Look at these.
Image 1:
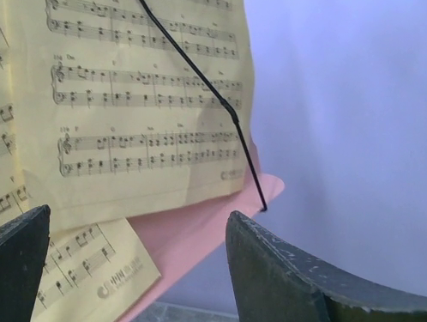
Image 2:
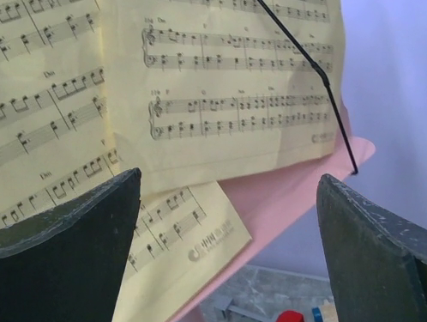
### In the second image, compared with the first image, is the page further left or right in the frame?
right

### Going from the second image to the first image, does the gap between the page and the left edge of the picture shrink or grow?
shrink

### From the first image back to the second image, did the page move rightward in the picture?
yes

